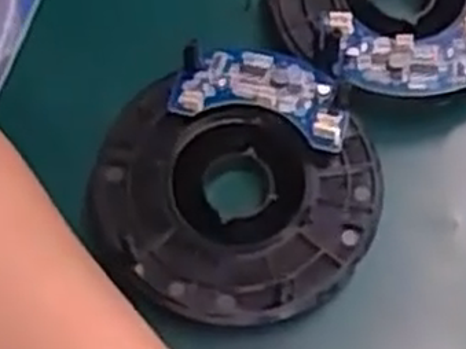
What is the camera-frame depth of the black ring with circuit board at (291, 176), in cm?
36.3
